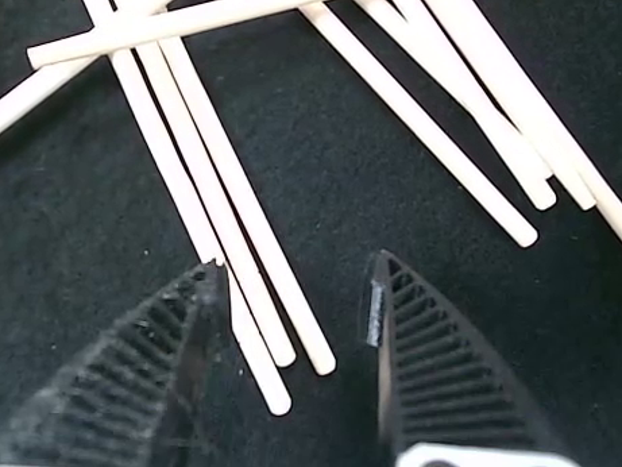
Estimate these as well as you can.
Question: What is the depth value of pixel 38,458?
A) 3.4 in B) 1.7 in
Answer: A

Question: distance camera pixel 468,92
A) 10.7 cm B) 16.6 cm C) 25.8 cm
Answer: B

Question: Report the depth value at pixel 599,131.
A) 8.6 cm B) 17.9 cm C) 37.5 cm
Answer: B

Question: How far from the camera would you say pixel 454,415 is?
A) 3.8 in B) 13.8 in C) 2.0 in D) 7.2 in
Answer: A

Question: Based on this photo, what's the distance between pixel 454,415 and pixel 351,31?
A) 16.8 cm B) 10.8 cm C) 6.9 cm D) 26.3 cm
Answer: B

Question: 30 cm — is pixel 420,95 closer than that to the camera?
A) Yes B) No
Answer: A

